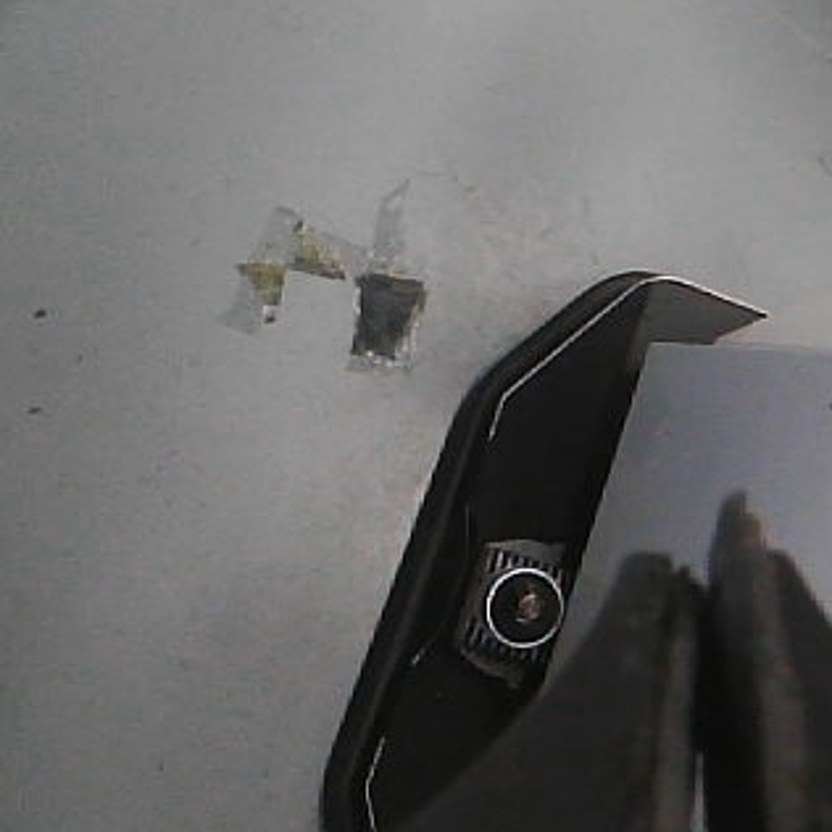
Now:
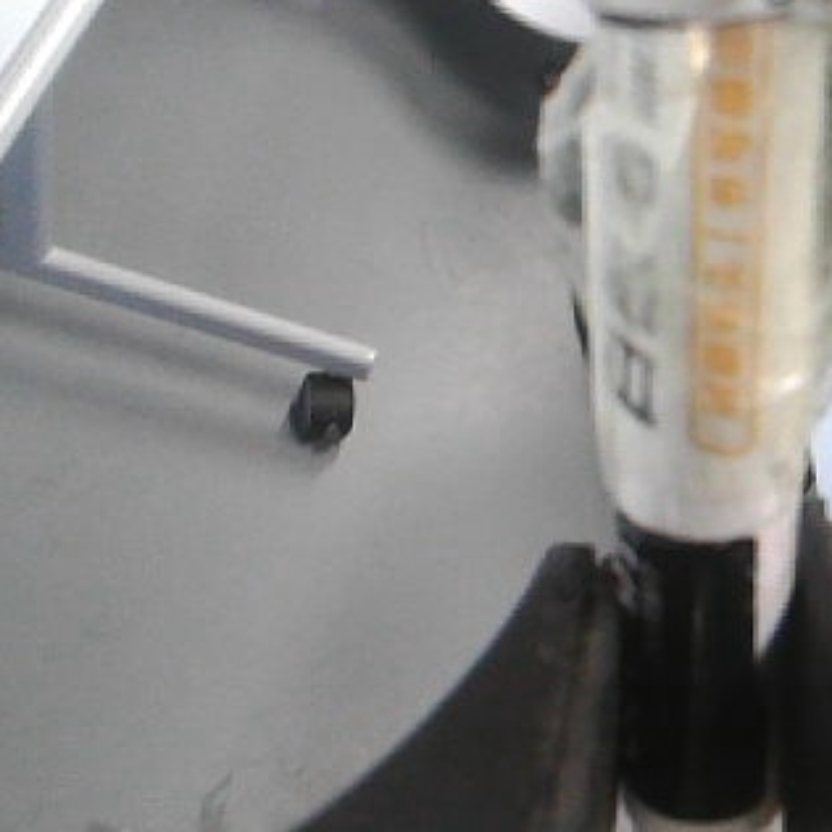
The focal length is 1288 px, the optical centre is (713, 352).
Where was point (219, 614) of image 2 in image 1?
[397, 23]
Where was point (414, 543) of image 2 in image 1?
out of view
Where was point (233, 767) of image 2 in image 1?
[409, 173]
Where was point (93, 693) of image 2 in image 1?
[277, 82]
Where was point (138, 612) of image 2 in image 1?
[318, 8]
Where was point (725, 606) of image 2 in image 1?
moved
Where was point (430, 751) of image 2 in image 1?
on the gripper
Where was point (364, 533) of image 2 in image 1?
out of view
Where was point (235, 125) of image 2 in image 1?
out of view
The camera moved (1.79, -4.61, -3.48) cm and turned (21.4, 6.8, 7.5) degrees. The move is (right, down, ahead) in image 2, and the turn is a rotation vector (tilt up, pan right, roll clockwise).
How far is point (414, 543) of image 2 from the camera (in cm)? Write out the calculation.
In image 1: out of view, so can't triangulate
Depth by eye ≈ 119.4 cm
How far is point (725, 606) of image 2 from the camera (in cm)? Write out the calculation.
In image 1: it moved, so can't triangulate
Depth by eye ≈ 10.7 cm
